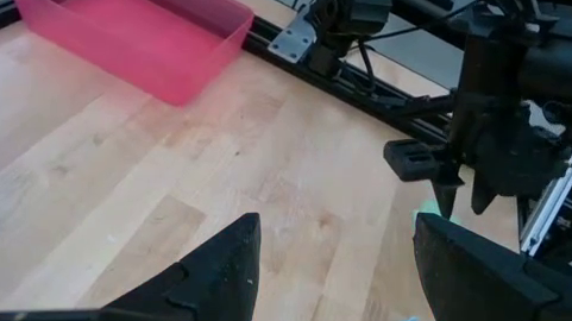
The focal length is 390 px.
Quick one: the surface at (312, 262) or the surface at (46, 228), which is farther out from the camera?
=> The surface at (312, 262).
As seen in the photo, which lies farther from the camera: the surface at (44, 227) or the surface at (552, 112)?
=> The surface at (44, 227).
Which of the surface at (251, 33) or the surface at (482, 96) is the shorter distance from the camera?
=> The surface at (482, 96).
From where this photo was taken, how far away is the surface at (64, 253), in cm?
=> Approx. 34.2 centimeters.
